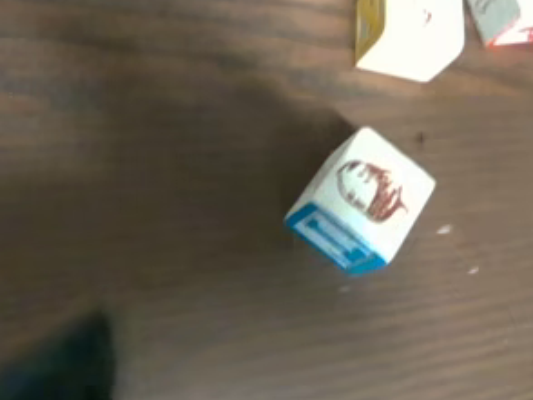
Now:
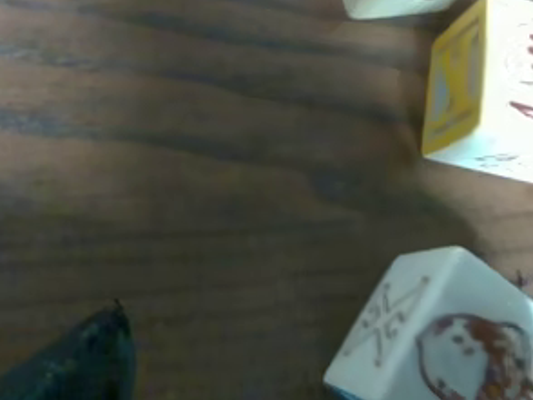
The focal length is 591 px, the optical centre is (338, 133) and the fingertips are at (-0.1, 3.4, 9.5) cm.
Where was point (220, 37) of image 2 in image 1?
out of view
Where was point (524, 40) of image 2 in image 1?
out of view
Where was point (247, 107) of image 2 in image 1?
[245, 37]
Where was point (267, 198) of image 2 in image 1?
[265, 87]
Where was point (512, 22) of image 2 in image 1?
out of view
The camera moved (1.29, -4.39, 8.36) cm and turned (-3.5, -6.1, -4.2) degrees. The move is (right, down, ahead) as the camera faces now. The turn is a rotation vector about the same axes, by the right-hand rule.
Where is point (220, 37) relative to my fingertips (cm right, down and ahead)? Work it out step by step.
In image 1: out of view, so can't triangulate
Depth by eye ≈ 13.4 cm
Right of the camera = (x - centre x) × depth / focal length = (220 - 338) × 13.4 / 591 = -2.7 cm
Down from the camera = (y - centre y) × depth / focal length = (37 - 133) × 13.4 / 591 = -2.2 cm
Offset = (right, down, depth) - fingertips = (-2.7, -2.2, 13.4) - (-0.1, 3.4, 9.5) = (-2.6, -5.6, 3.9) cm
Between the fingers? no
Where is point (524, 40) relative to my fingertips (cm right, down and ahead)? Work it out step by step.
In image 1: out of view, so can't triangulate
Depth by eye ≈ 12.2 cm
Right of the camera = (x - centre x) × depth / focal length = (524 - 338) × 12.2 / 591 = 3.8 cm
Down from the camera = (y - centre y) × depth / focal length = (40 - 133) × 12.2 / 591 = -1.9 cm
Offset = (right, down, depth) - fingertips = (3.8, -1.9, 12.2) - (-0.1, 3.4, 9.5) = (3.9, -5.3, 2.7) cm
Between the fingers? no
